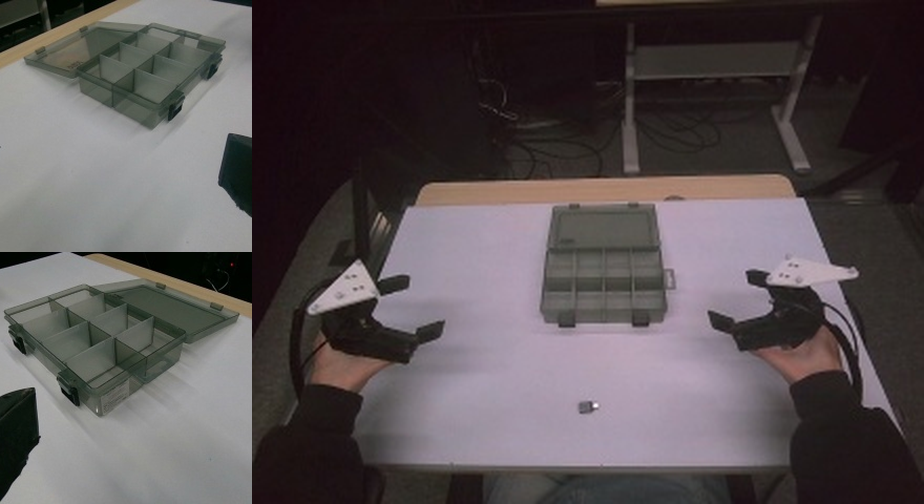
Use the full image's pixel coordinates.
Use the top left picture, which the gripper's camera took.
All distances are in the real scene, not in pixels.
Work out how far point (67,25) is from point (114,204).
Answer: Approx. 0.486 metres
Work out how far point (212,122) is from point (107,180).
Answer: Approx. 0.157 metres
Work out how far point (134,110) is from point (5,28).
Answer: Approx. 2.132 metres
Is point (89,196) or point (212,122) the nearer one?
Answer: Point (89,196)
